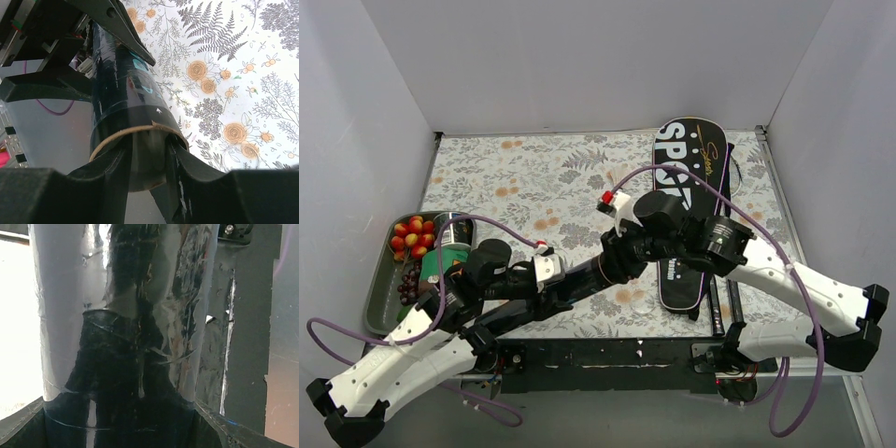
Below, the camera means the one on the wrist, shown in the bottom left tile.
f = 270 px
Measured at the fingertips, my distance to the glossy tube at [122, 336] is 7 centimetres.
